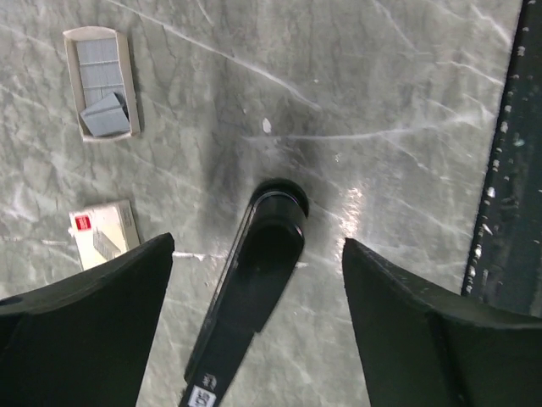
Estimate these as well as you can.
(1) How far are the gripper fingertips from the stapler at pixel (254, 288) in cm?
Solution: 2.3
